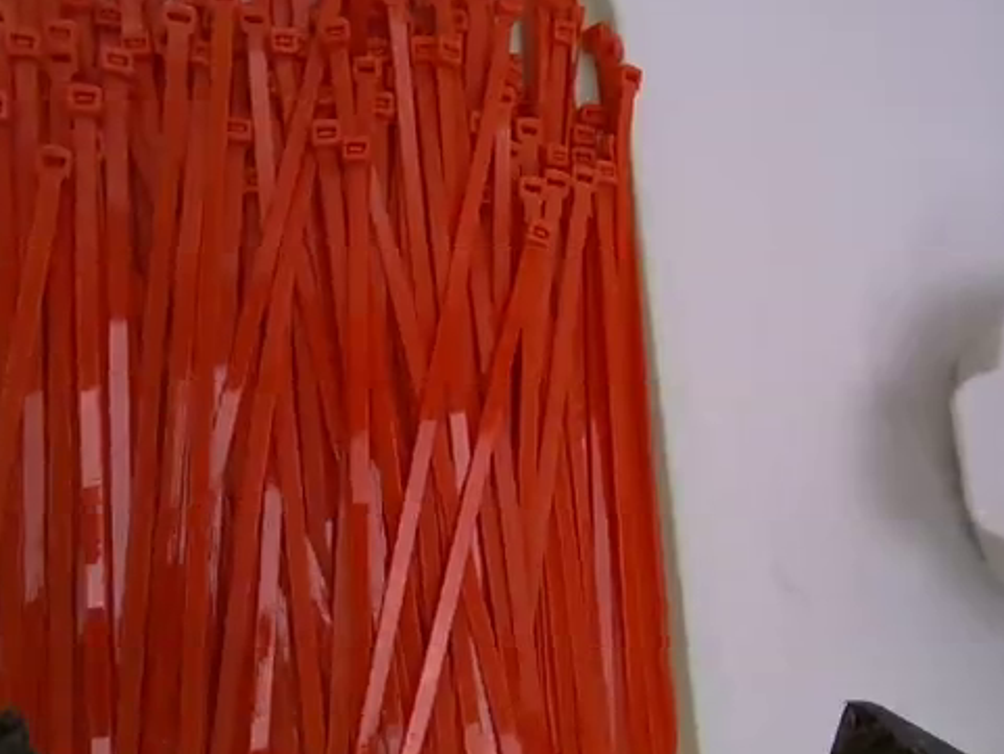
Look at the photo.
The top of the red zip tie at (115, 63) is 1.0 inches above the table.
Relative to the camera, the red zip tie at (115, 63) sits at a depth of 9.3 inches.
